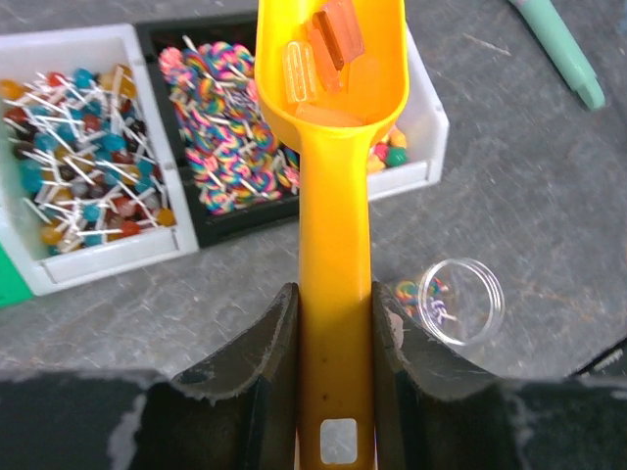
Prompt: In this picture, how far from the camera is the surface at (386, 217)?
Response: Approx. 432 mm

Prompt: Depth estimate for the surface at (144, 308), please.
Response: Approx. 364 mm

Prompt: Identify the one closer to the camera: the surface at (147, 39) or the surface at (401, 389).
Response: The surface at (401, 389)

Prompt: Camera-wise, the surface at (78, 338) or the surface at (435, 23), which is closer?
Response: The surface at (78, 338)

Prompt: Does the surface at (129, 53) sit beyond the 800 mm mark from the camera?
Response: No

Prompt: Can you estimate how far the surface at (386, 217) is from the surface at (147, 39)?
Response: Approx. 263 mm

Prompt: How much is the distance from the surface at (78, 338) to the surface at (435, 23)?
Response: Approx. 511 mm

